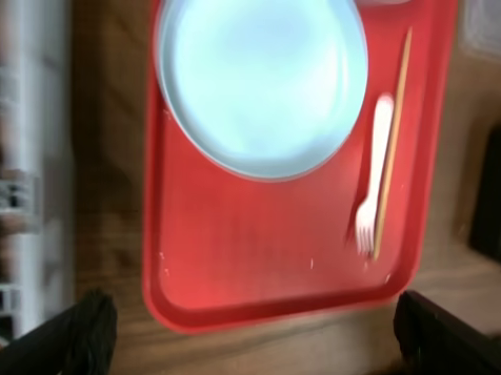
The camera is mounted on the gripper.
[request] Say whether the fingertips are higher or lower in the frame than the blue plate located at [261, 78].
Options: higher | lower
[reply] lower
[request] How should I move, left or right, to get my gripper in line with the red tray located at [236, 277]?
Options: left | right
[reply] left
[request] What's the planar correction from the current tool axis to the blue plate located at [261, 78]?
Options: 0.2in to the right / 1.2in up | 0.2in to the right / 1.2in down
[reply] 0.2in to the right / 1.2in up
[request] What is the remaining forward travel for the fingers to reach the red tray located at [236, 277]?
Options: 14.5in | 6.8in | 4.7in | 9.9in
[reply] 6.8in
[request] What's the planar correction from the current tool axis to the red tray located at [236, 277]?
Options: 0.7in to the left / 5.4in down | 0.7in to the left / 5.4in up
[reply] 0.7in to the left / 5.4in down
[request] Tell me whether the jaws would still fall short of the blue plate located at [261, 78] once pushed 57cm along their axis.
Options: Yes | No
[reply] No
